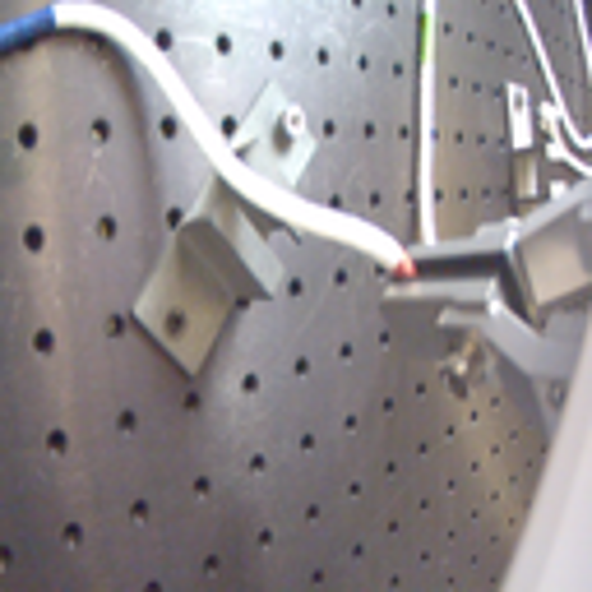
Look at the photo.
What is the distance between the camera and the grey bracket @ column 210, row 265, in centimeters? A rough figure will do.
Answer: 16 cm
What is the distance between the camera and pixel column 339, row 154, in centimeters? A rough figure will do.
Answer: 20 cm
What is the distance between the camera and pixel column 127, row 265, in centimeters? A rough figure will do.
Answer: 15 cm
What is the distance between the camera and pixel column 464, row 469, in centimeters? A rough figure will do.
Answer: 26 cm
